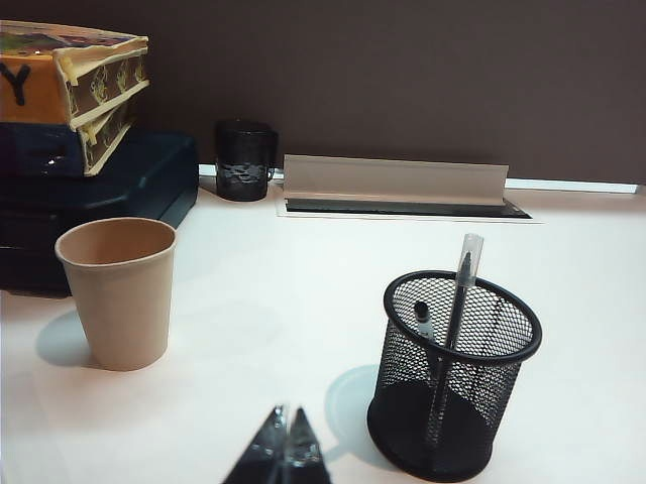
> Does the small dark cup near (245, 143) measure wider than 0.043 meters across? (yes/no)
yes
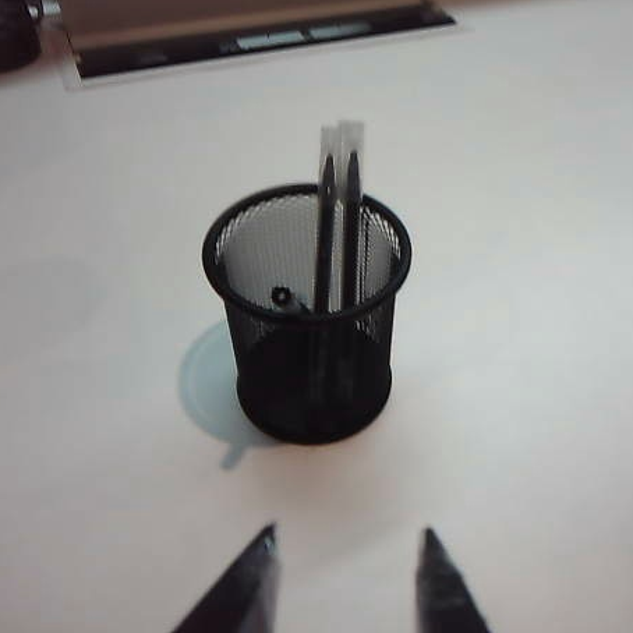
> Does the pen container near (311, 367) measure wider than 0.036 meters across? (yes/no)
yes
